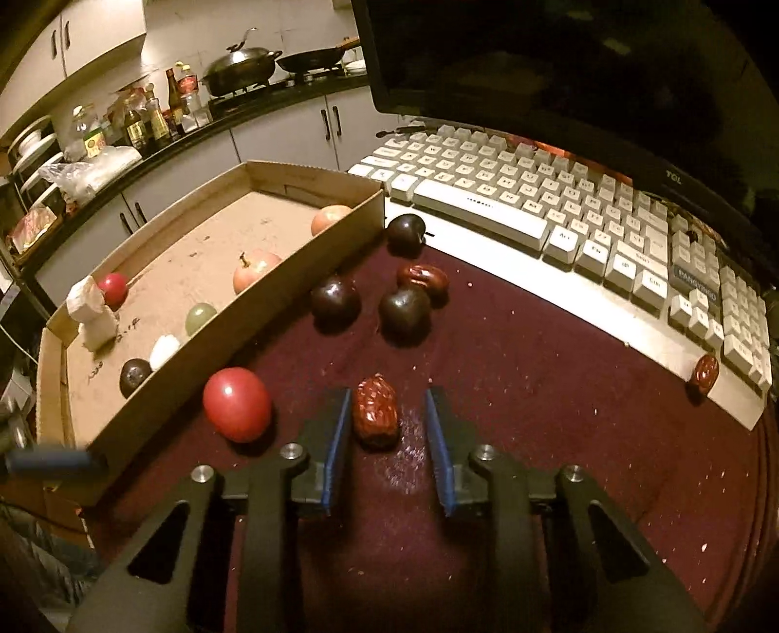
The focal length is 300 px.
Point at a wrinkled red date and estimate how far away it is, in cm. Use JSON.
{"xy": [375, 414], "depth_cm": 11.4}
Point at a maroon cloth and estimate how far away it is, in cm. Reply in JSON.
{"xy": [511, 414], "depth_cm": 12.3}
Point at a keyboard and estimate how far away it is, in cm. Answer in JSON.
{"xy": [536, 205], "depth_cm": 18.5}
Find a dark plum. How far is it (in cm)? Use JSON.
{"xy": [134, 375], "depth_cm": 11.5}
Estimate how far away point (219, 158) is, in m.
0.702
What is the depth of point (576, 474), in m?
0.062
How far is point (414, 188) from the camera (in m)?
0.220
